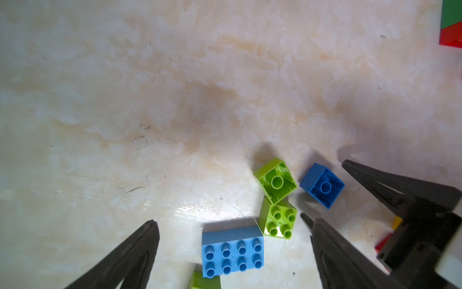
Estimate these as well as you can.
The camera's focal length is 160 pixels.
Looking at the image, is the green brick at (275, 178) situated on the gripper's left or right?
=> Compared with the jaws, the green brick at (275, 178) is off to the right.
Distance from the jaw tips to the green brick at (275, 178) along the approach axis, in centimetres?
=> Measured along the approach axis, the fingertips are short of the green brick at (275, 178) by 6.9 centimeters.
